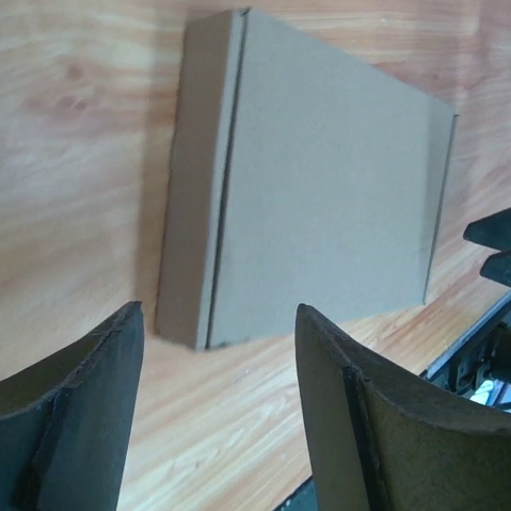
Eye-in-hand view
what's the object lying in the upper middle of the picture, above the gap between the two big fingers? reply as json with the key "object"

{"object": "cardboard box"}

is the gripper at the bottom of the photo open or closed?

it's open

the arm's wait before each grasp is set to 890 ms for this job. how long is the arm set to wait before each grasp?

890 ms

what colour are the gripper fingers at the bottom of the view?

the gripper fingers are dark grey, close to black.

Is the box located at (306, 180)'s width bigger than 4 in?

yep

